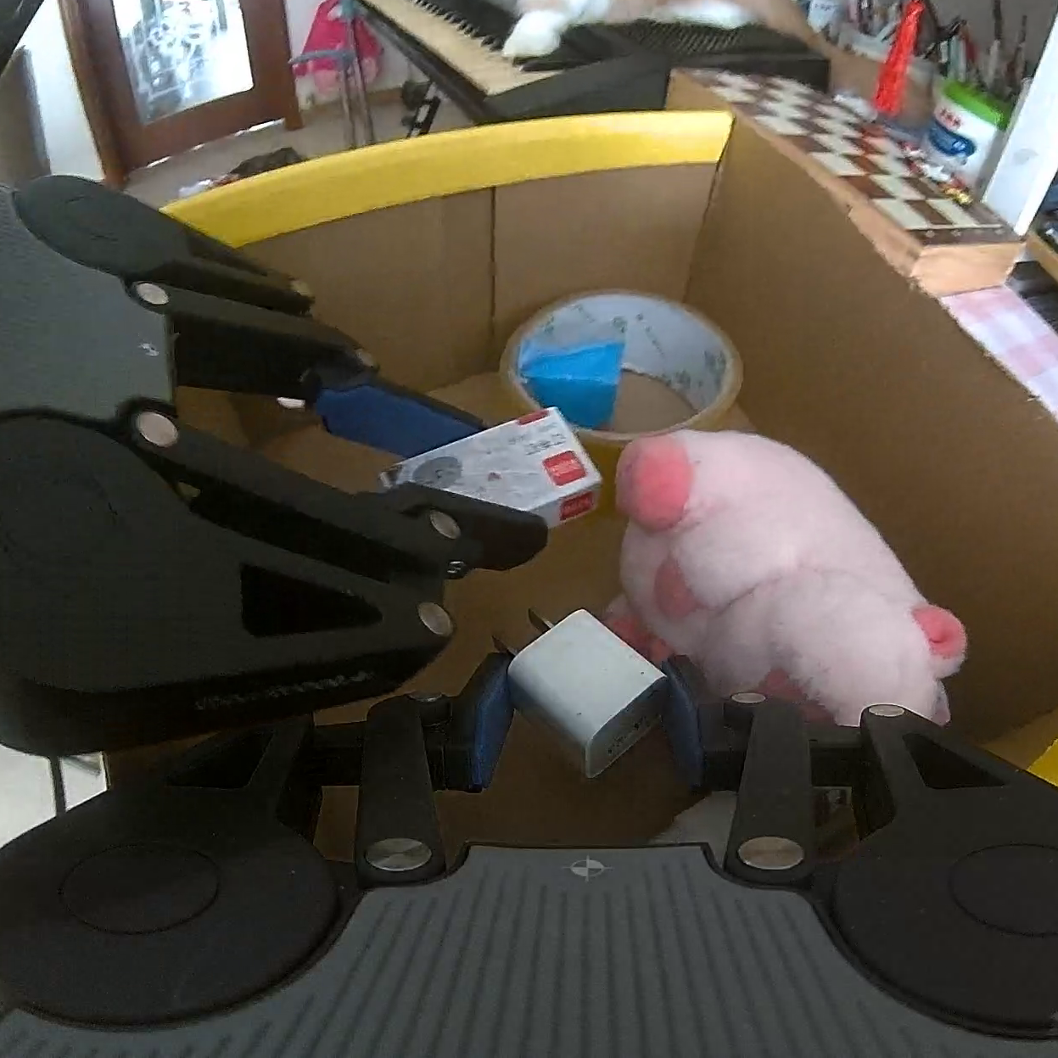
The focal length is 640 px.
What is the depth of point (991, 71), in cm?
43.1
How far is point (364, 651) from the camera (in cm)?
8.6
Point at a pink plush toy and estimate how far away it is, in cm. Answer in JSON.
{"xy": [755, 569], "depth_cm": 14.3}
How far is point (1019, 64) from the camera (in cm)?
40.6
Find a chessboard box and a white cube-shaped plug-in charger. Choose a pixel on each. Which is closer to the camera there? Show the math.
Chessboard box: at (948, 248), depth ≈ 31.1 cm
White cube-shaped plug-in charger: at (580, 680), depth ≈ 12.6 cm
Depths: 12.6 < 31.1
Closer: white cube-shaped plug-in charger
